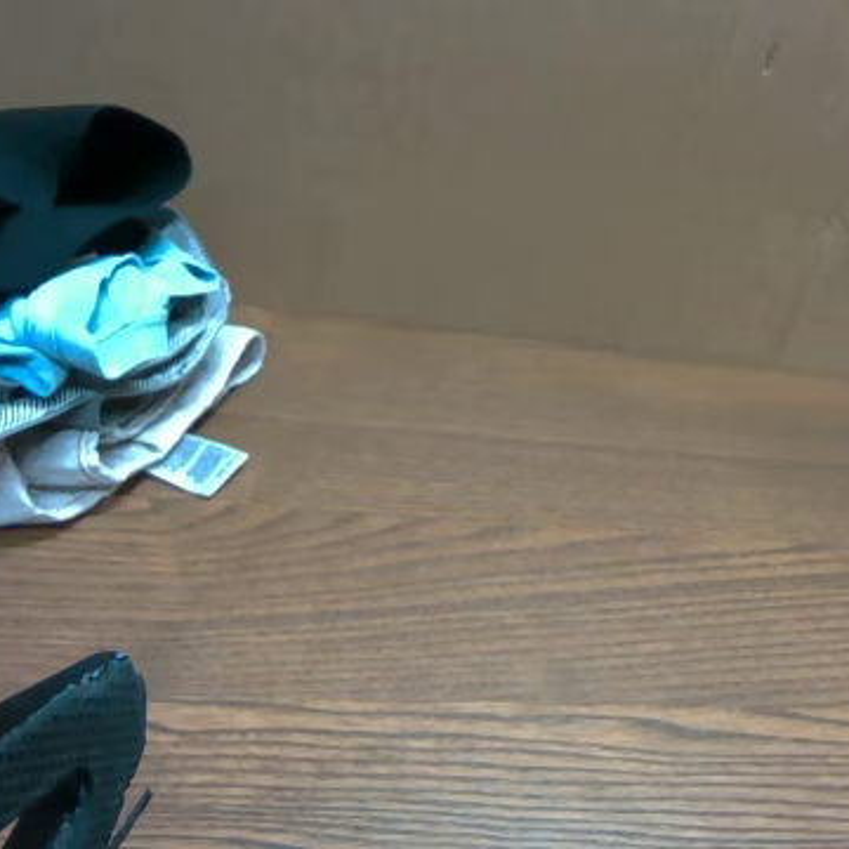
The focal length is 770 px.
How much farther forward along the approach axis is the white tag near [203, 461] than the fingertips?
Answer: Still 11.1 in.
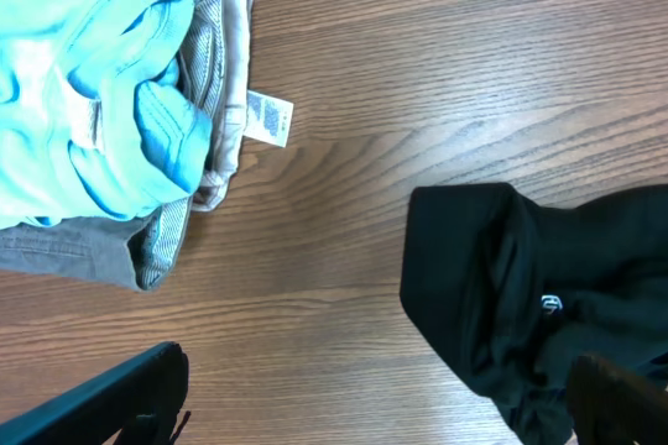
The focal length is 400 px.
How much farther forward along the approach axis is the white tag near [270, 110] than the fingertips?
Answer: Still 10.2 in.
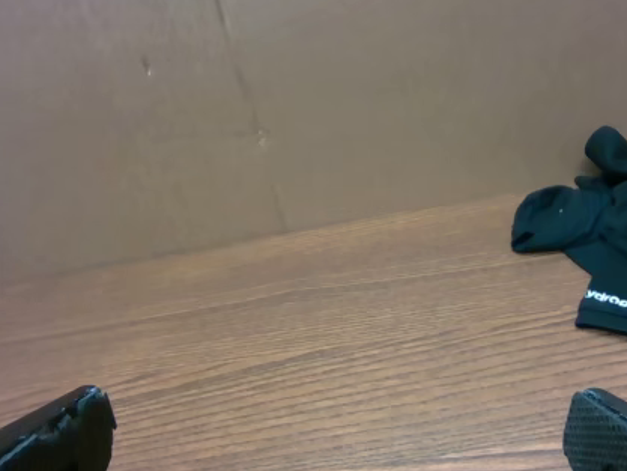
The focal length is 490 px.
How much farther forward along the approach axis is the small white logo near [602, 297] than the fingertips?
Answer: Still 10.1 in.
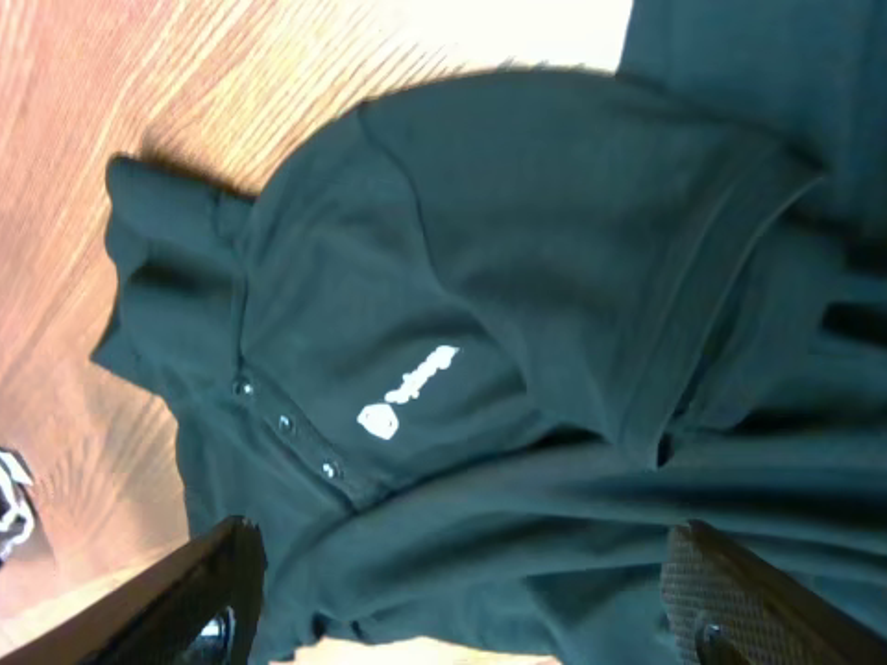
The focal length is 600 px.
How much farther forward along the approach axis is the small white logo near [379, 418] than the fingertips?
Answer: Still 8.3 in.
